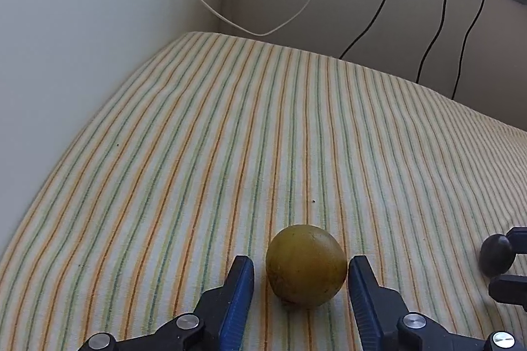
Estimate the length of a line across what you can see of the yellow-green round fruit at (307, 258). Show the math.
True span ~ 3.3 cm
Opposite edges: (294, 305), (317, 227)
Apparent span = sqrt((317 - 294)**2 + (305 - 227)**2) = 81 px
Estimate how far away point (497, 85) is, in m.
0.440
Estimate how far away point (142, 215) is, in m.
0.129
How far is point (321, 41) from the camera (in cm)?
40.7
